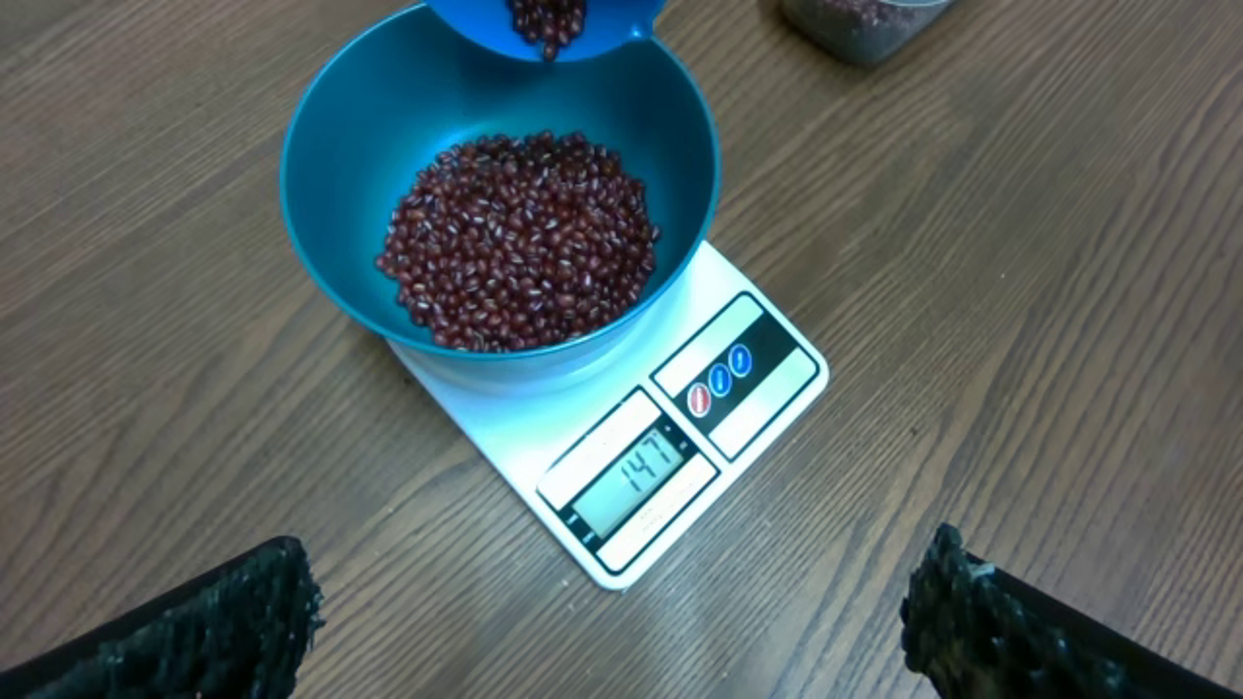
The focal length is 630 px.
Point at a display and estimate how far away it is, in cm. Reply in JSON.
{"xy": [636, 474], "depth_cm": 28.8}
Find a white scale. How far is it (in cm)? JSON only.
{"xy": [618, 435], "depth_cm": 29.2}
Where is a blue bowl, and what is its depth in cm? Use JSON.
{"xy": [412, 94], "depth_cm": 28.6}
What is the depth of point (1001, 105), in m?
0.392
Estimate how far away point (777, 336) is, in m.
0.312
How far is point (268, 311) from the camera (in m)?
0.326
